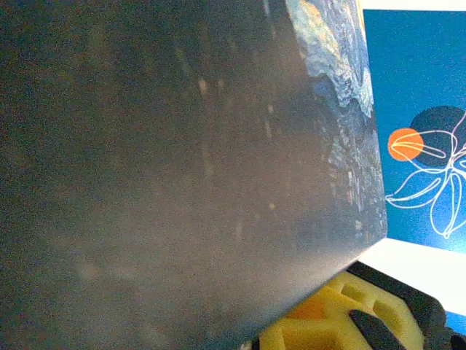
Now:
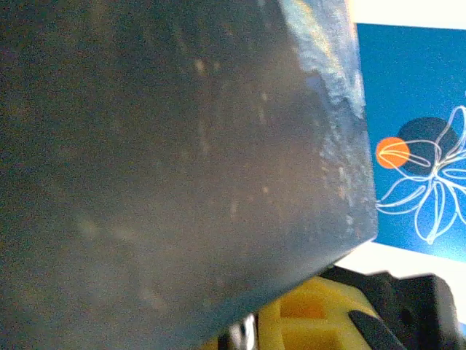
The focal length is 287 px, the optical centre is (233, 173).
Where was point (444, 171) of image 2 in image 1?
[460, 162]
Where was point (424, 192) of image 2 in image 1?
[440, 184]
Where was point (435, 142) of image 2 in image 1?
[451, 132]
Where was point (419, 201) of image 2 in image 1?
[435, 194]
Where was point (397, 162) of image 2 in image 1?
[410, 154]
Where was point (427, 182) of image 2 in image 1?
[442, 174]
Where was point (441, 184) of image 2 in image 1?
[458, 175]
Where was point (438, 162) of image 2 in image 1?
[454, 153]
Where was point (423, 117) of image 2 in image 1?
[438, 107]
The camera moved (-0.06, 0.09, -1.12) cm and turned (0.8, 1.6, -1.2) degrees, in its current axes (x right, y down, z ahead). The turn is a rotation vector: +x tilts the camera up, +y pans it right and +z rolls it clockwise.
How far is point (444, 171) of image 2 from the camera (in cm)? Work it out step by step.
In image 1: (460, 162)
Lens distortion: small
Without the rotation = (460, 162) rotated by (-0.8, -1.6, 1.2) degrees = (447, 171)
Parallax in x = 447 − 444 = 3 px, too small to triangulate
Depth ≈ 53.6 cm
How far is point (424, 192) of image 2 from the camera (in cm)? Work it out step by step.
In image 1: (440, 184)
Lens distortion: small
Without the rotation = (440, 184) rotated by (-0.8, -1.6, 1.2) degrees = (428, 192)
Parallax in x = 428 − 424 = 4 px, too small to triangulate
Depth ≈ 55.0 cm
